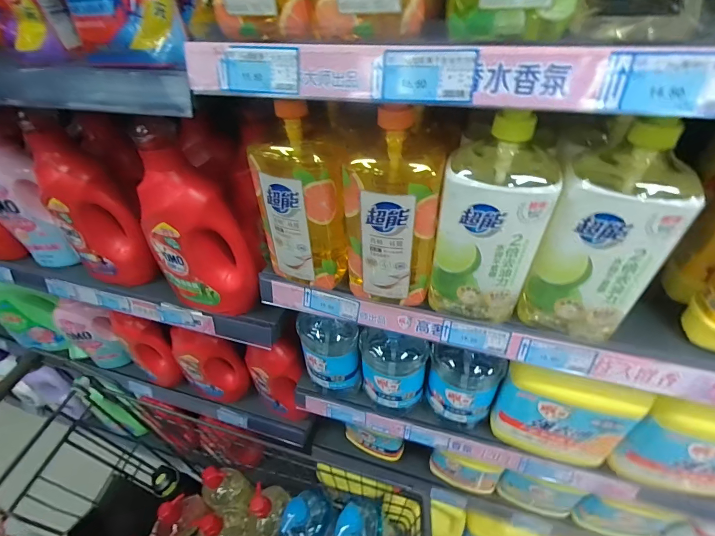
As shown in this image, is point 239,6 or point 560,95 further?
point 239,6

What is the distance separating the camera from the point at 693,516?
0.612 meters

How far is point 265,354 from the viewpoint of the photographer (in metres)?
0.807

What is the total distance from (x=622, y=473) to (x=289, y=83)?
0.754 meters

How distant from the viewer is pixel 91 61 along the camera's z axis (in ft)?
1.229

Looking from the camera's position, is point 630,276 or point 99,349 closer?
point 630,276

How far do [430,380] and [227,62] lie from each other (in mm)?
558

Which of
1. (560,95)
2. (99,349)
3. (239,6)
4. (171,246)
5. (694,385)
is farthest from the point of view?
(99,349)

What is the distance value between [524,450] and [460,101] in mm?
599

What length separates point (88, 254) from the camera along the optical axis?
64.4cm

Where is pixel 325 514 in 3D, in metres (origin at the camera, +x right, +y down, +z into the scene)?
(-0.066, 0.504, 0.731)

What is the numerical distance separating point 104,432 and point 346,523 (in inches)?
20.67

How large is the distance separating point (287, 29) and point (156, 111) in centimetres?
16.8

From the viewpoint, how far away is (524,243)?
363 millimetres

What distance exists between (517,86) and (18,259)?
898 millimetres

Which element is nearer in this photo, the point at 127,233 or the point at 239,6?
the point at 239,6

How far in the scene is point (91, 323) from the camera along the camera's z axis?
912 millimetres

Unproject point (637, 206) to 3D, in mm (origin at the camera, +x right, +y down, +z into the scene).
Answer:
(244, -54, 313)

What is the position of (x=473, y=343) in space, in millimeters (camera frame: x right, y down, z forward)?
(154, 100, 472)

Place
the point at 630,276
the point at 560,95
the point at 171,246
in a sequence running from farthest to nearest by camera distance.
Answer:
the point at 171,246
the point at 630,276
the point at 560,95

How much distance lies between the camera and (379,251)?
42.1 cm

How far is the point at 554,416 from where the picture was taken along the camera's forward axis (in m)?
0.538

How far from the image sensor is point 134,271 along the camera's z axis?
0.672m
